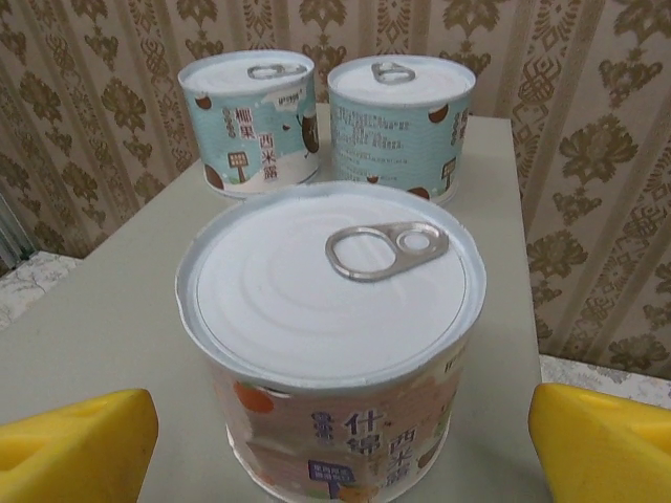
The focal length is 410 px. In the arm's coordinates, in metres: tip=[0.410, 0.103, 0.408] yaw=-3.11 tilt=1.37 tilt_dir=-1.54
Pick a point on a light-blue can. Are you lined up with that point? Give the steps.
Light-blue can: pixel (399, 107)
Where the gripper would land if lowered vertically: (343, 407)
Offset right in the picture ≈ 0.029 m
Offset up in the picture ≈ 0.131 m
Picture right, in the arm's axes = (cos(yaw), sin(yaw)) = (cos(-3.11), sin(-3.11)) = (-1.000, -0.032)
Picture up, in the arm's axes = (-sin(yaw), cos(yaw)) = (0.032, -1.000)
Move = offset right × picture right + offset up × picture up = 0.029 × (-1.000, -0.032) + 0.131 × (0.032, -1.000) = (-0.025, -0.132) m
Target = tip + move = (0.410, 0.103) + (-0.025, -0.132) = (0.385, -0.029) m
Length of the move = √((-0.025)² + (-0.132)²) = 0.134 m
Lined up (within 0.02 m)? 0.134 ≥ 0.02, so no
